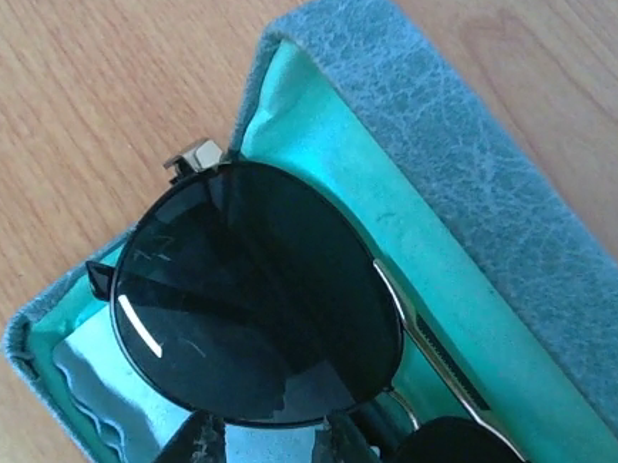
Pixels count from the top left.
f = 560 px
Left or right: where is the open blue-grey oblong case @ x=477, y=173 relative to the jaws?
right

